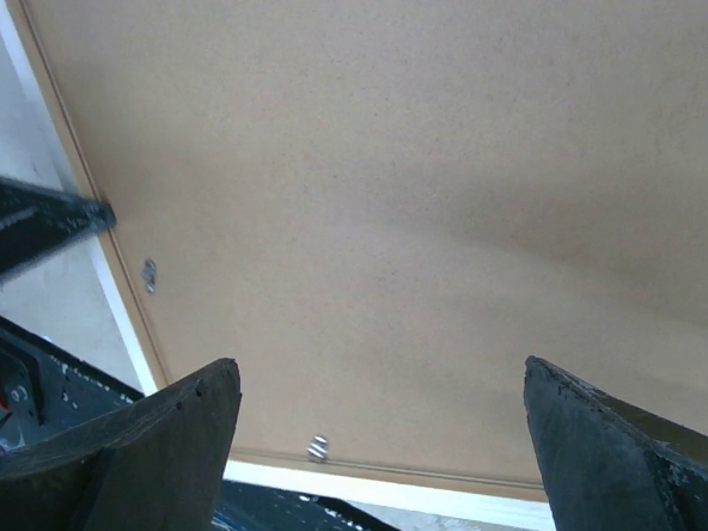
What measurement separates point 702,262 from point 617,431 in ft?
0.345

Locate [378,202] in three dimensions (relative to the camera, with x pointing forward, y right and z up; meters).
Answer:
(0.218, 0.011, 0.026)

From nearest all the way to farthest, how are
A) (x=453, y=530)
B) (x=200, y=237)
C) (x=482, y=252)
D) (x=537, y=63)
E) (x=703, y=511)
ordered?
(x=703, y=511) → (x=537, y=63) → (x=482, y=252) → (x=453, y=530) → (x=200, y=237)

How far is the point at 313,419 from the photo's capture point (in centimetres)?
27.9

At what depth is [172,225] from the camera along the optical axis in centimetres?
29.2

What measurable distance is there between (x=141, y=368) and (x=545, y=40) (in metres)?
0.302

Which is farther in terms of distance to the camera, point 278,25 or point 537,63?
point 278,25

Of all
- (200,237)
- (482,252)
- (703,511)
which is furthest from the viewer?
(200,237)

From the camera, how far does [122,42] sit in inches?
10.59

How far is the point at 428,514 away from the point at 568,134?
0.196 m

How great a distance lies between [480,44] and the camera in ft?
0.581

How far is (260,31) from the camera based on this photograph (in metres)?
0.223

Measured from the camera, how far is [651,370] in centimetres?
17.9

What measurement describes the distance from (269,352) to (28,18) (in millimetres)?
231

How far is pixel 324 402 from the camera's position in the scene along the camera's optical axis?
0.889ft

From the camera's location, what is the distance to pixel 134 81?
10.76 inches

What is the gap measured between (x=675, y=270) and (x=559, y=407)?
0.278ft

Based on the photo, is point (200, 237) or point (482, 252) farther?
point (200, 237)

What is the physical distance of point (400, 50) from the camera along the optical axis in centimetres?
19.3

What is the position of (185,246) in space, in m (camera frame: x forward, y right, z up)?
(0.292, -0.092, 0.010)

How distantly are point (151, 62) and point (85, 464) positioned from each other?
9.26 inches

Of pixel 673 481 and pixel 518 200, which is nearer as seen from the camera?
pixel 673 481

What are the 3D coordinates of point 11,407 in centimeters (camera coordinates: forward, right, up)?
(48.2, -30.9, -12.9)
